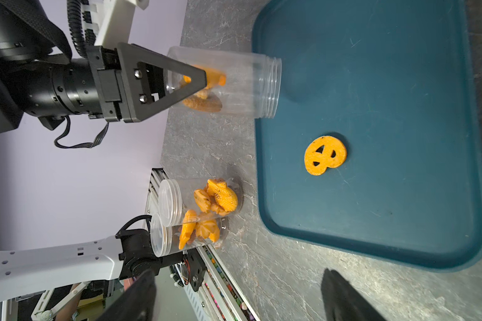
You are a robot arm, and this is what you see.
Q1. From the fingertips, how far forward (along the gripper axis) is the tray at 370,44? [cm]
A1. 17.2 cm

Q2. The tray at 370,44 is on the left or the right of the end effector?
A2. right

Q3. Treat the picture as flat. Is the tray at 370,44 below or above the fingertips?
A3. above

